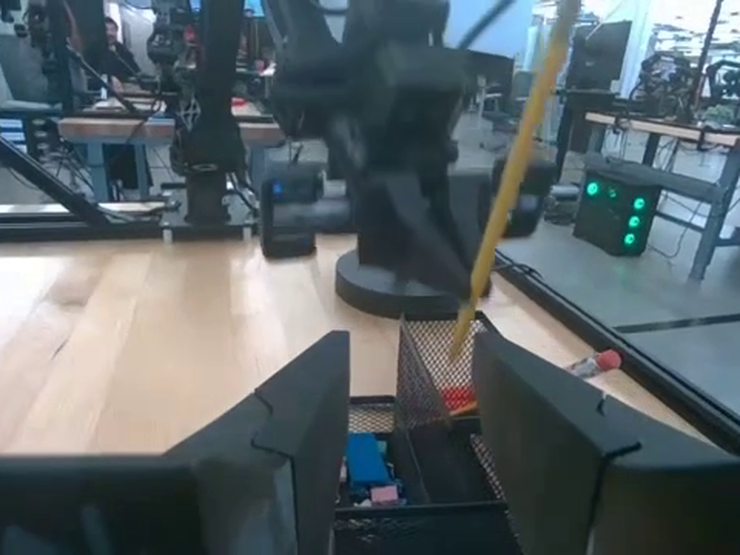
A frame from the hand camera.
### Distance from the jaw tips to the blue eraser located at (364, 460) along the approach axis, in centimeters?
14.9 centimeters

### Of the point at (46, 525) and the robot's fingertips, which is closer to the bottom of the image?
the point at (46, 525)

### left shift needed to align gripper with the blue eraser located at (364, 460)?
yes

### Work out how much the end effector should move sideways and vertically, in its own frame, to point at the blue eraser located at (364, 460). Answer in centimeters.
1.3 centimeters left; 15.6 centimeters down

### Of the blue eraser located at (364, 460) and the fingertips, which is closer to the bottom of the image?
the blue eraser located at (364, 460)

